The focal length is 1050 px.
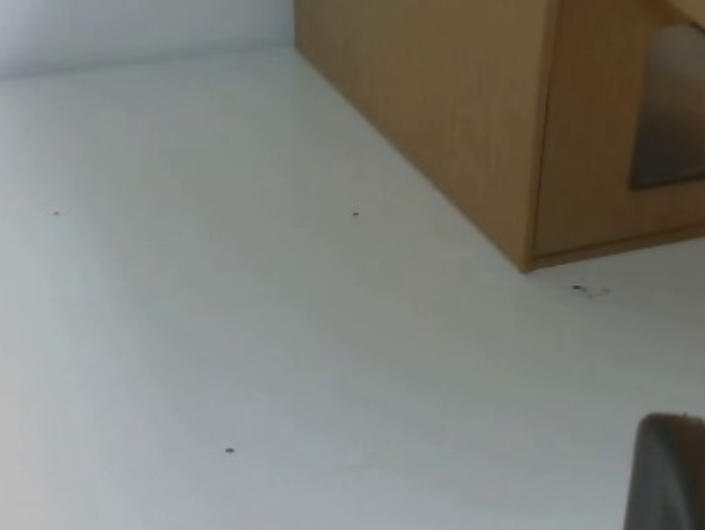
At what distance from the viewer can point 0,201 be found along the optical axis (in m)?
0.502

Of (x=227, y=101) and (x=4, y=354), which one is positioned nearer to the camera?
(x=4, y=354)

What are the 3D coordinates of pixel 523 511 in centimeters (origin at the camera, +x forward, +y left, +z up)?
(32.6, -5.3, -7.6)

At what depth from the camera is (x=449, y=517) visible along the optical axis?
0.323 m

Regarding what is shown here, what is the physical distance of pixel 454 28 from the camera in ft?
1.547

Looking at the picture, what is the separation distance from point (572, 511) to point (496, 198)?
172 mm

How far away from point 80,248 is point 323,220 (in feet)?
0.366

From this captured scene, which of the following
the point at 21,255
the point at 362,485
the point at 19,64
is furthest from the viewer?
the point at 19,64

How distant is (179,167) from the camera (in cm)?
54.0

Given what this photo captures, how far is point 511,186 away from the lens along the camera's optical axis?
0.447m

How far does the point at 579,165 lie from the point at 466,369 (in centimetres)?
10.6

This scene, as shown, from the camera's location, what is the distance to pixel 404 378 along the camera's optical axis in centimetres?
38.4

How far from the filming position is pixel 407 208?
50.2 centimetres

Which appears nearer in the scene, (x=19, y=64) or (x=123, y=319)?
(x=123, y=319)

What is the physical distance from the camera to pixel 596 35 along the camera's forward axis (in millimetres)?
409

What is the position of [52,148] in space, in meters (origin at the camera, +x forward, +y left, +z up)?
(0.558, 0.160, 0.063)
